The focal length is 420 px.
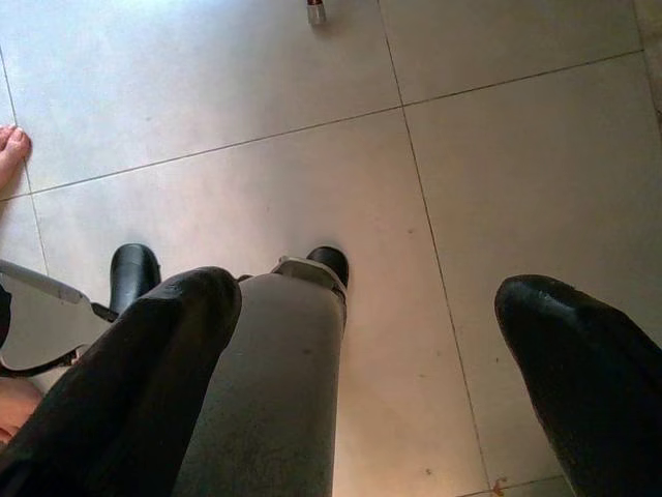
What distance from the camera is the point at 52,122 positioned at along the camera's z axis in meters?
0.616

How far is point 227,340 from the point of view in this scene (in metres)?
0.102

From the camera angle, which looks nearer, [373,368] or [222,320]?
[222,320]

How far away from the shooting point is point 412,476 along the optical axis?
0.618 m

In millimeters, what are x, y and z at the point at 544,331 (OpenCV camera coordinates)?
(41, 17, 81)

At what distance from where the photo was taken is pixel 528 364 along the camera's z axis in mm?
89

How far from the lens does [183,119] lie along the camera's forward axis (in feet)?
1.990

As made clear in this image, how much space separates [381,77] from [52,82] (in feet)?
1.589

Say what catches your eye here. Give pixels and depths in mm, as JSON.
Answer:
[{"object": "floor", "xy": [311, 124], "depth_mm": 597}]

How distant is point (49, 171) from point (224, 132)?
0.272 metres

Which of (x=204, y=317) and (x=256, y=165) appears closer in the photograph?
(x=204, y=317)

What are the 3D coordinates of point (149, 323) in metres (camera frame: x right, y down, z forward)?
(-0.030, 0.013, 0.069)

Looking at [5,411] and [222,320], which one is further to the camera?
[5,411]

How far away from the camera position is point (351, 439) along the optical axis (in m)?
0.618

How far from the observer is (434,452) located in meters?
0.615

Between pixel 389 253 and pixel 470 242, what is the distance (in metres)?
0.116

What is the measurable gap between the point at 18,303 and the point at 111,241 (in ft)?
1.019

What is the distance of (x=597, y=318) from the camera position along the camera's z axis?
7.1cm
